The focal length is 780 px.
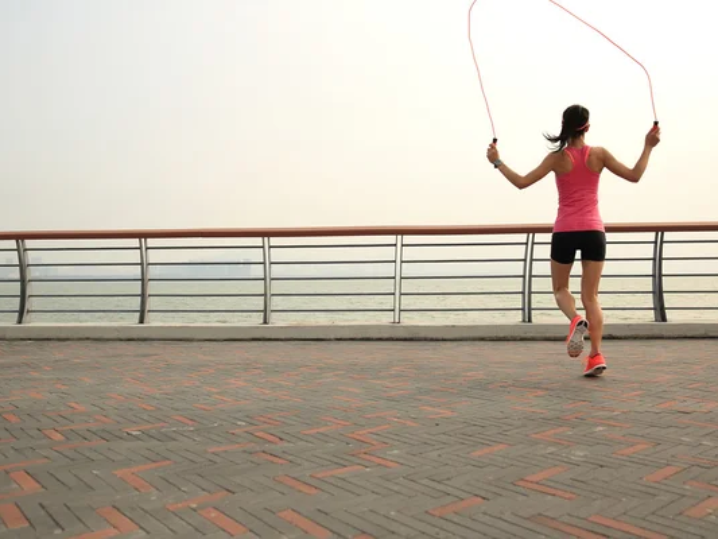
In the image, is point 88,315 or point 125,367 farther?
point 88,315

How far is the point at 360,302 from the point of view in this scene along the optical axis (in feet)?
145

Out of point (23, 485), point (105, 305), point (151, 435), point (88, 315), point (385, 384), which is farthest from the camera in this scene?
point (105, 305)

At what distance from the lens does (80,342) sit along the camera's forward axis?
887 centimetres

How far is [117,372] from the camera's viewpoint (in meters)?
6.28

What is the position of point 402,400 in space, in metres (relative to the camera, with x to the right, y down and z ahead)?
(0.27, 0.82, 4.87)

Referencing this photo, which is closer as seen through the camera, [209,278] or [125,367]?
[125,367]

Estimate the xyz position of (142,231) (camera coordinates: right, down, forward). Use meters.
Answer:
(-2.53, -0.45, 9.06)

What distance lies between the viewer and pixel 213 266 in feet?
30.5

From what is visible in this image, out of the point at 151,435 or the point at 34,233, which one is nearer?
the point at 151,435

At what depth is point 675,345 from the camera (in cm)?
800

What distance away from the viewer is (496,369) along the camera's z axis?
629 centimetres

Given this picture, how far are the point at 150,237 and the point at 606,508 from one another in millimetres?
7332

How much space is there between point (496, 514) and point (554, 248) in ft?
11.9

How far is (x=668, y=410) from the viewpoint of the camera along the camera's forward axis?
14.6 ft

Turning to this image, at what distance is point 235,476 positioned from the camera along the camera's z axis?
10.3 ft

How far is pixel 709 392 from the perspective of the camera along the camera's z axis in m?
5.03

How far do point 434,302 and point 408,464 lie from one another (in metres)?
49.0

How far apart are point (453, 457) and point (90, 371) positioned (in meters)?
3.96

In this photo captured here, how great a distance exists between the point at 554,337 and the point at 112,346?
490 centimetres

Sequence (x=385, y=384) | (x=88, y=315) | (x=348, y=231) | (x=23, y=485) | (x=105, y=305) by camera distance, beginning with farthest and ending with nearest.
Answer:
(x=105, y=305)
(x=88, y=315)
(x=348, y=231)
(x=385, y=384)
(x=23, y=485)

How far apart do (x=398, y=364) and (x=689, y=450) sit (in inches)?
135

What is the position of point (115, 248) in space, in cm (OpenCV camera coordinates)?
(-294, -25, 935)
